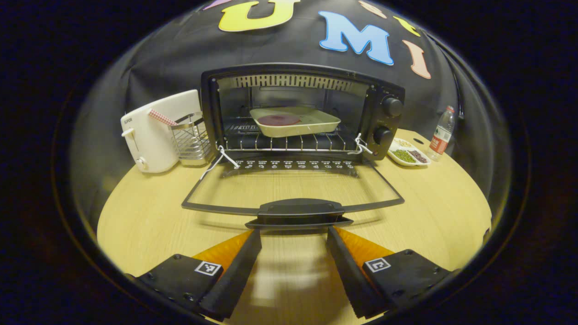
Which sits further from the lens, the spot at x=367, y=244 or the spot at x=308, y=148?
In terms of distance to the camera, between the spot at x=308, y=148 and the spot at x=367, y=244 the larger belongs to the spot at x=308, y=148.
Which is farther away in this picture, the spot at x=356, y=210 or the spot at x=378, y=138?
Looking at the spot at x=356, y=210 and the spot at x=378, y=138, the one further back is the spot at x=378, y=138.
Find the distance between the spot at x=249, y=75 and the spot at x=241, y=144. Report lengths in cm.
A straight line from the spot at x=249, y=75 to the spot at x=241, y=144 would be 14.2 centimeters long.
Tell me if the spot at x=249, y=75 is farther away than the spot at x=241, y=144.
no
